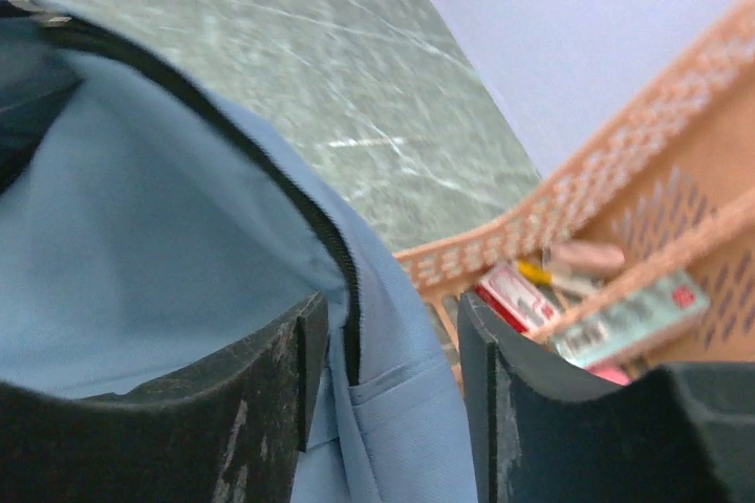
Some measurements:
If the zip at column 79, row 36 slid sideways at a constant speed, which way, right or left, would get it out of the photo sooner?
left

Facing the lens head-on, would the blue fabric at column 144, row 248 be off to your left or right?
right

